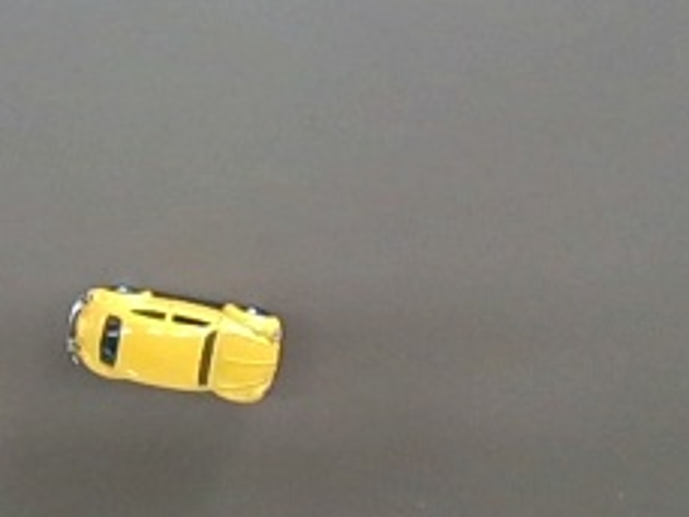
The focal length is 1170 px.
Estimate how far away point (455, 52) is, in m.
0.61
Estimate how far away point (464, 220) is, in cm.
61.3
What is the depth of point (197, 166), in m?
0.61
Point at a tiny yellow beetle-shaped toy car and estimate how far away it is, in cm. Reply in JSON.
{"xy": [176, 344], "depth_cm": 59.0}
